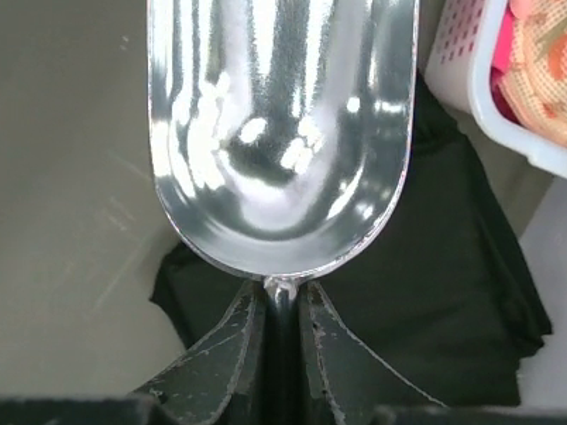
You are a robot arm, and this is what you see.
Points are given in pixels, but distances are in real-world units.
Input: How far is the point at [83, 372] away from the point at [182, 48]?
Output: 0.282 metres
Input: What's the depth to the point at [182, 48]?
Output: 0.120 metres
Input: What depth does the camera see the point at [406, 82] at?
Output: 0.126 metres
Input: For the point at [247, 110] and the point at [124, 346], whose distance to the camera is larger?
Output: the point at [124, 346]
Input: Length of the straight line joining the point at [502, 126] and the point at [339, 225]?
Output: 0.223 metres
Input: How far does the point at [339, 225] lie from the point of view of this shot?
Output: 0.126 metres
